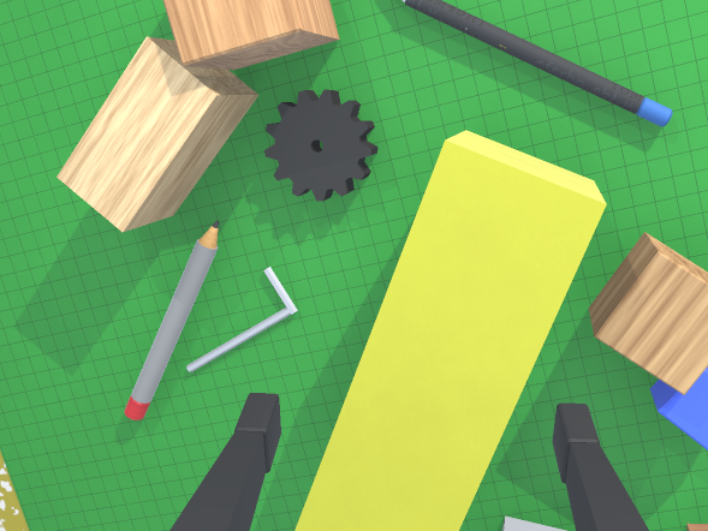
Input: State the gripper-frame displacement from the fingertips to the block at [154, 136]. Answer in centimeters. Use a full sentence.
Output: The end effector reaches the block at [154, 136] with its fingertips after moving 11 centimeters left, 3 centimeters up and 15 centimeters forward.
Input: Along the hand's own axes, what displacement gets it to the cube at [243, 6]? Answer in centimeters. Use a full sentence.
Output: Seen from the gripper's frame, the fingertips reach the cube at [243, 6] by moving 7 centimeters left, 8 centimeters up and 14 centimeters forward.
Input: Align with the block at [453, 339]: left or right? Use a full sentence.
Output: The side of the gripper that the block at [453, 339] is on is the right.
